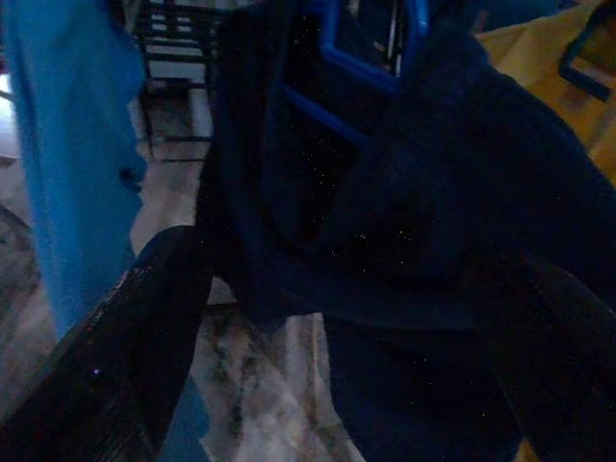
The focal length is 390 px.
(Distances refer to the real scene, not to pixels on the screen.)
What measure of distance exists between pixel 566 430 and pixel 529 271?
0.028 m

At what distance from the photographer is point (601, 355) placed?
6.1cm

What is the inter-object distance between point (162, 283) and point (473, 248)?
0.073m

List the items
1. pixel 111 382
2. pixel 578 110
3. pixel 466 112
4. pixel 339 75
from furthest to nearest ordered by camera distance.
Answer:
1. pixel 578 110
2. pixel 339 75
3. pixel 466 112
4. pixel 111 382

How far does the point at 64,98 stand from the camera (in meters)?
0.190

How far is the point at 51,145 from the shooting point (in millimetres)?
186

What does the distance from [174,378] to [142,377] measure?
15 millimetres

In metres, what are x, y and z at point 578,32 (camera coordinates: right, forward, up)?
(0.205, 0.303, 0.153)

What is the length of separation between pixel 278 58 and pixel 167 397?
221mm

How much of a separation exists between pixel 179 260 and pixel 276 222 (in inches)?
7.80

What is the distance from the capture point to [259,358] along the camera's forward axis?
830 mm

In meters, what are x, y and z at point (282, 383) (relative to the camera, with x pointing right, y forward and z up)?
(-0.062, 0.806, -0.314)

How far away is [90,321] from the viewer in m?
0.062

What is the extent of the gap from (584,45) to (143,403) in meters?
0.378

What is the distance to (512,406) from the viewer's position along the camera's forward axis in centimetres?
7.5

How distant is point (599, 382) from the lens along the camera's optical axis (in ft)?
0.198

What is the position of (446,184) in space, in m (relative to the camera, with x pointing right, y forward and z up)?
(0.060, 0.178, 0.021)

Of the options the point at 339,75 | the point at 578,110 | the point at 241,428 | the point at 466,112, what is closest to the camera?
the point at 466,112

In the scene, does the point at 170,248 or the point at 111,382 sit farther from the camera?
the point at 170,248

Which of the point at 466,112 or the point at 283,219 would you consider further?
the point at 283,219

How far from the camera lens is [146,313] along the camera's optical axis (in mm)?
65

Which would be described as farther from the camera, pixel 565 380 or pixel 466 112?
pixel 466 112

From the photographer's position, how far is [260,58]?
26.2 centimetres
